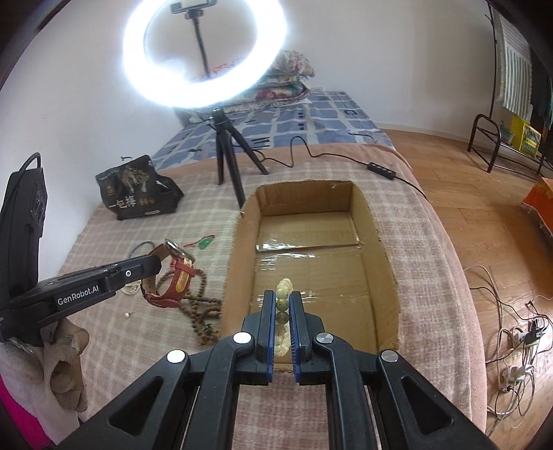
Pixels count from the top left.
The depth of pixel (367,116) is 0.766 m.
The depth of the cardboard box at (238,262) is 0.266 m.
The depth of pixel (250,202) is 0.324 m.
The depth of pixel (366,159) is 0.473 m.
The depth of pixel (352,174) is 0.435 m.
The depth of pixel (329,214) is 0.352 m.
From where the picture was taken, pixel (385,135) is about 0.602 m away.
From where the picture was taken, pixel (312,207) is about 0.353 m away.
